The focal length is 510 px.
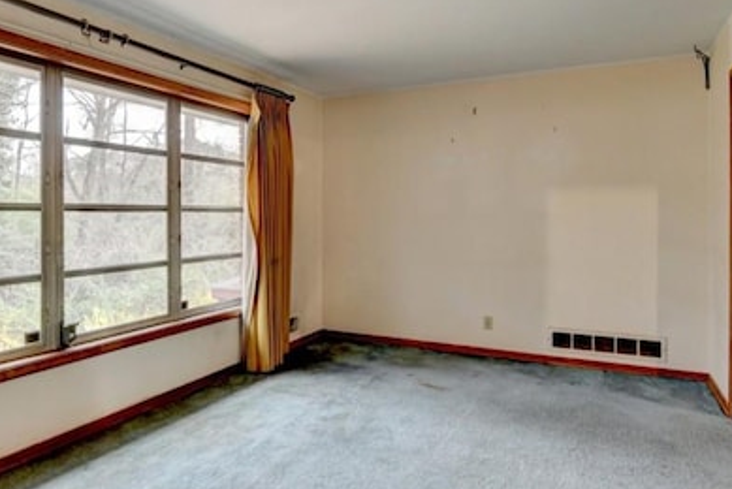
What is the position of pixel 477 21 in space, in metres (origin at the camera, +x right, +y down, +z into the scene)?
(0.69, -1.39, 3.12)

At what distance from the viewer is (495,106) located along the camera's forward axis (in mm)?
4465

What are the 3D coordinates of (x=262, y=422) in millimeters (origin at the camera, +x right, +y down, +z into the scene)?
(-626, 1063, 3136)

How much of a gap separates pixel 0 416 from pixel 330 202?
3.27 m

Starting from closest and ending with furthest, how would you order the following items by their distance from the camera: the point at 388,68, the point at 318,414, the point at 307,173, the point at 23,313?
1. the point at 23,313
2. the point at 318,414
3. the point at 388,68
4. the point at 307,173

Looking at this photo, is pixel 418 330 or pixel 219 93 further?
pixel 418 330

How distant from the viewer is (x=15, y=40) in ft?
7.96

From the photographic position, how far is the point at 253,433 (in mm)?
2977

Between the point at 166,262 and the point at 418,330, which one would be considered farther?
the point at 418,330

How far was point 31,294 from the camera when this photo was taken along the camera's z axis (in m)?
2.69

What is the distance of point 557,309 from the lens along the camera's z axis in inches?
170

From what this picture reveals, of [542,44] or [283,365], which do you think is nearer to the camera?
[542,44]

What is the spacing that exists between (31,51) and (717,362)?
15.0 feet

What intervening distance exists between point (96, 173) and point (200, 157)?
2.86 ft

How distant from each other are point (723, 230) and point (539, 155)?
146 cm

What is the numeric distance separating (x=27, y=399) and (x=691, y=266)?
14.4 feet

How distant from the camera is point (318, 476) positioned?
2.51 metres

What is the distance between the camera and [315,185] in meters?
5.07

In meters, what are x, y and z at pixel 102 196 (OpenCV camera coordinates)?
(-1.59, -0.29, 3.04)

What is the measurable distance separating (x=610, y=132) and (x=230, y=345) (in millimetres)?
3461

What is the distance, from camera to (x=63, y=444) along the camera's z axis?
276 centimetres

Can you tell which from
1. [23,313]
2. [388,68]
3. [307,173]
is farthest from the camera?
[307,173]

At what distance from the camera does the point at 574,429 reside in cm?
306
